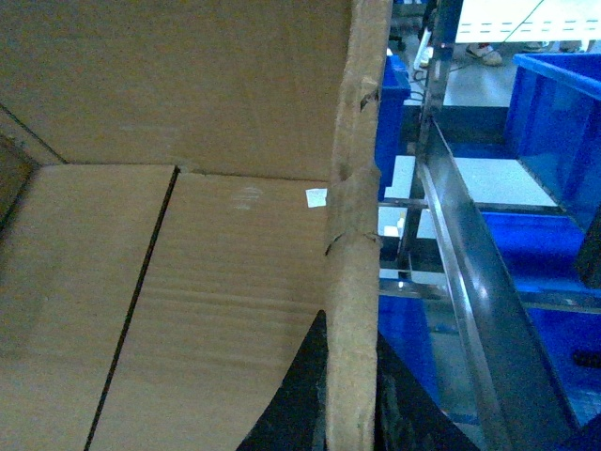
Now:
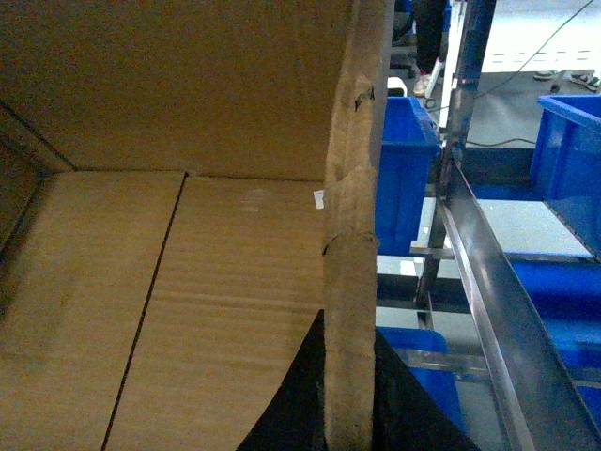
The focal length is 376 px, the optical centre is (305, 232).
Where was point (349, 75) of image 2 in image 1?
moved
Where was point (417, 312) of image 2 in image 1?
[398, 272]
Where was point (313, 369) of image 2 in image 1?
on the gripper
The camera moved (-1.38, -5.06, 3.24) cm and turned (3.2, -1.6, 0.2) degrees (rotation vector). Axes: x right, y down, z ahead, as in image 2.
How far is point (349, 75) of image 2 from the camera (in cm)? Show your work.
Match in image 1: it moved, so can't triangulate
Depth ≈ 8.3 cm
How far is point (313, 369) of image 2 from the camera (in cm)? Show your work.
Match in image 1: it moves with the camera, so can't triangulate
Depth ≈ 7.3 cm
